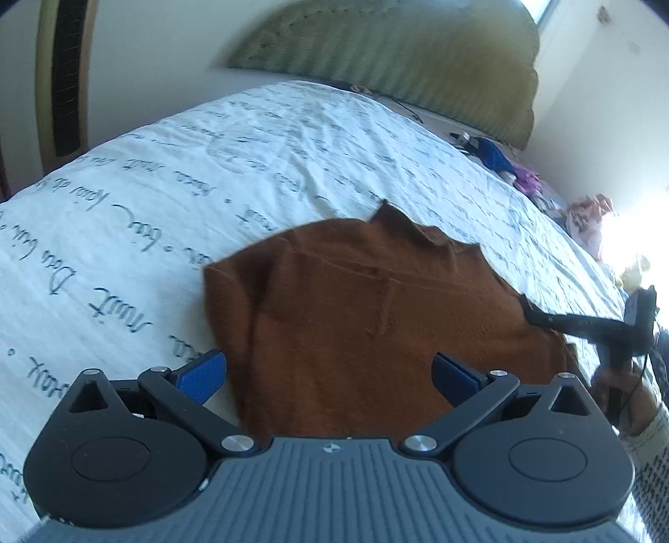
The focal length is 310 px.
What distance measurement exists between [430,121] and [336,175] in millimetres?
972

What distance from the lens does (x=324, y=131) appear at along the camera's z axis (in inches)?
16.59

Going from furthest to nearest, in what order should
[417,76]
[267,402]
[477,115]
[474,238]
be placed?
[477,115] → [417,76] → [474,238] → [267,402]

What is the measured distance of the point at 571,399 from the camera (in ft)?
0.23

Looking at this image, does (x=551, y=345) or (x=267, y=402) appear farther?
(x=551, y=345)

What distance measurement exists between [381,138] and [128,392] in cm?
51.2

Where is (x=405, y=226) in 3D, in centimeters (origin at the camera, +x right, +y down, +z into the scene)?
(8.3, -5.7, 32.8)

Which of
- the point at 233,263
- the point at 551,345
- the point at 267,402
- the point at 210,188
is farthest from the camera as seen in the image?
the point at 551,345

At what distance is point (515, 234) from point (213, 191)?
1.725ft

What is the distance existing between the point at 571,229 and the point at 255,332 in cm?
129.9

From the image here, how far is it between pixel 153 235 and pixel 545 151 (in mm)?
2503

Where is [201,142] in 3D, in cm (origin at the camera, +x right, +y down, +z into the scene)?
(-14.9, -16.1, 32.0)

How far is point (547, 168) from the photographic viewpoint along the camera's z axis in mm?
1774

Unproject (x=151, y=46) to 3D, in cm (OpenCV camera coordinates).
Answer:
(-46.5, -61.1, 54.6)

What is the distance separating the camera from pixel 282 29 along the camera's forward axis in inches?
25.87

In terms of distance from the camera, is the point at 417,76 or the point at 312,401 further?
the point at 417,76

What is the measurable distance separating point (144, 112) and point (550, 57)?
7.248 feet

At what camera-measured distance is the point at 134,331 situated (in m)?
0.17

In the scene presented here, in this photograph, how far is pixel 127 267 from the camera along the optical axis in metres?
0.18

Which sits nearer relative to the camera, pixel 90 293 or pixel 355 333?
pixel 90 293

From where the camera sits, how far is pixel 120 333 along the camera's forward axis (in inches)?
6.26

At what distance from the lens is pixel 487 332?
29.0 cm

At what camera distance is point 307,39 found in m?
0.71
